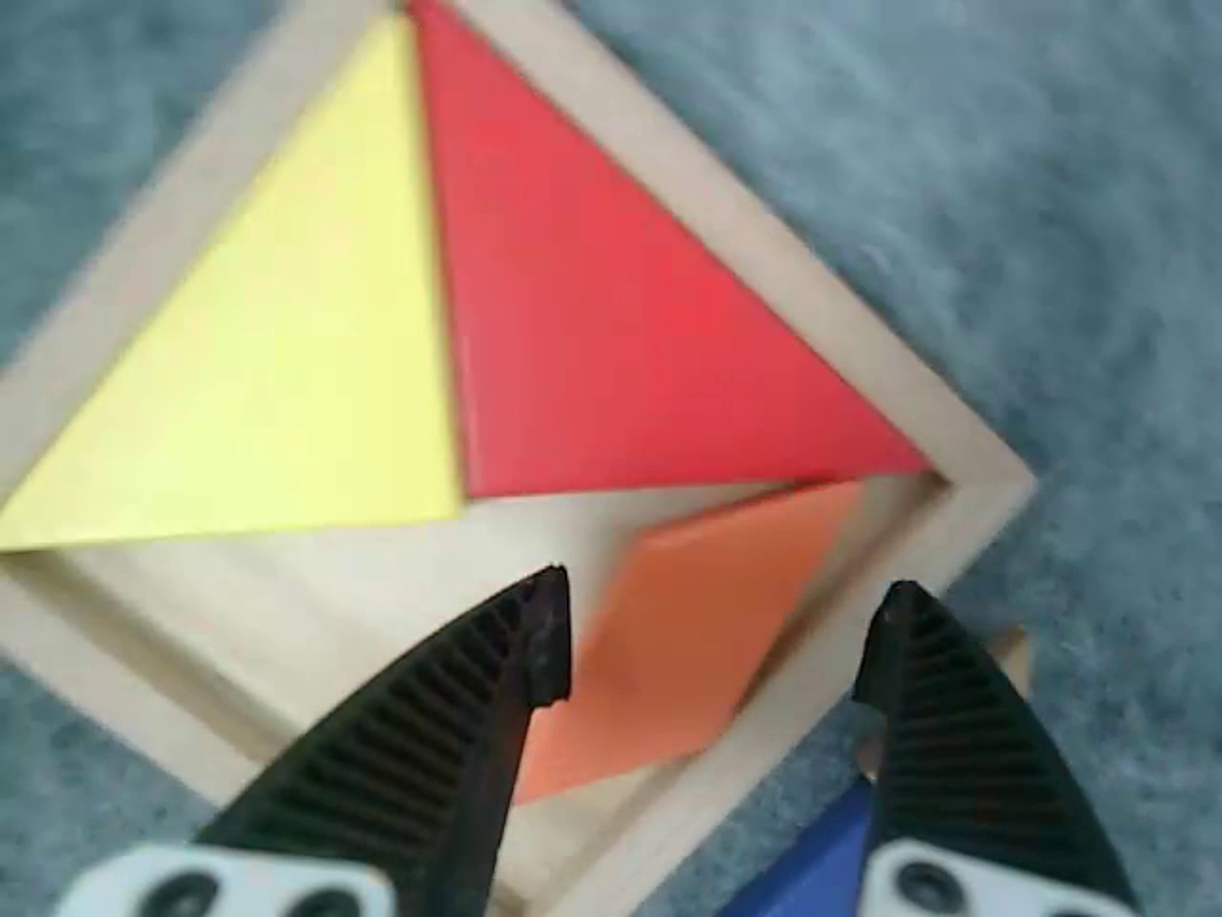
Operator: Tell me the distance between the camera and the red triangle at (594, 325).
Robot: about 12.2 centimetres
Operator: How wide is the orange parallelogram at (692, 627), so I know how far to open the claw?
Robot: about 2.8 centimetres
Operator: So how long's the orange parallelogram at (692, 627)?
Robot: about 5.8 centimetres
Operator: depth of the tray at (978, 501)
Robot: about 13.1 centimetres
